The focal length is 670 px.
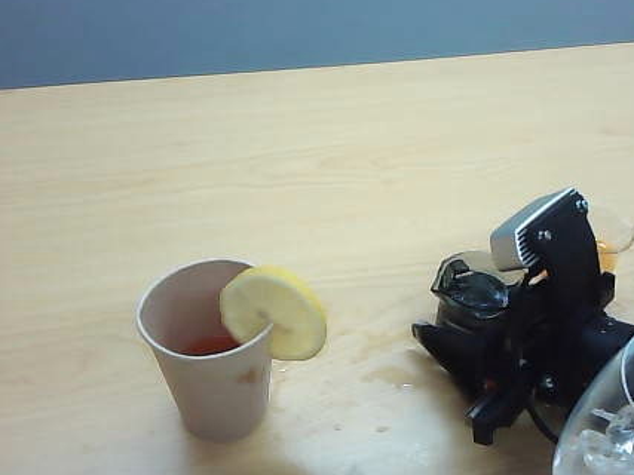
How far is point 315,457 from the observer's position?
0.403m

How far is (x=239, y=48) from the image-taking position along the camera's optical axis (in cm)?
182.2

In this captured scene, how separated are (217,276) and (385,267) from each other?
171mm

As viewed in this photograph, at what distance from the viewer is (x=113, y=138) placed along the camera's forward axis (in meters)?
0.666

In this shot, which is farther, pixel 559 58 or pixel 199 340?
pixel 559 58

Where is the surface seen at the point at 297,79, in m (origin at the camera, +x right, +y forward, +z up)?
(-0.021, 0.763, 0.175)

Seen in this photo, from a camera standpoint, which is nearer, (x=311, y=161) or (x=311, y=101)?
(x=311, y=161)

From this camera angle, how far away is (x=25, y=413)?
1.411 feet

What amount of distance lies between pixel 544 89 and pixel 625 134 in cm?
11.3

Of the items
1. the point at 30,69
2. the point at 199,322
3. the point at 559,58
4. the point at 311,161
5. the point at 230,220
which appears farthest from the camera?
the point at 30,69

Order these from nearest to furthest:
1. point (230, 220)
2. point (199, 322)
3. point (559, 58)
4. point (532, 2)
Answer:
point (199, 322), point (230, 220), point (559, 58), point (532, 2)

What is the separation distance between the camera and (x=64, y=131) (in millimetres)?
674

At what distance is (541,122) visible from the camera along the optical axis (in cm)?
70.3

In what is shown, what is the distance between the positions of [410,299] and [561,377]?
15.3 cm

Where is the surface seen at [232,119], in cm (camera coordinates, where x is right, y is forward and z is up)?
(-8.4, 69.6, 11.9)

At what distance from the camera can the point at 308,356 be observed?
37.2 cm

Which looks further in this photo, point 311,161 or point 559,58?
point 559,58

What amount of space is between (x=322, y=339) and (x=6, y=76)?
162.3 centimetres

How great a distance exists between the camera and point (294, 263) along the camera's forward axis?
0.534 metres

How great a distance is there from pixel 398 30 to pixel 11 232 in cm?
155.3

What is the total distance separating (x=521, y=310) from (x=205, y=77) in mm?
498

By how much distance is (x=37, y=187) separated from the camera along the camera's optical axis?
0.604 m

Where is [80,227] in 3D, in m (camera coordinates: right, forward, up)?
(-0.188, 0.565, 0.007)
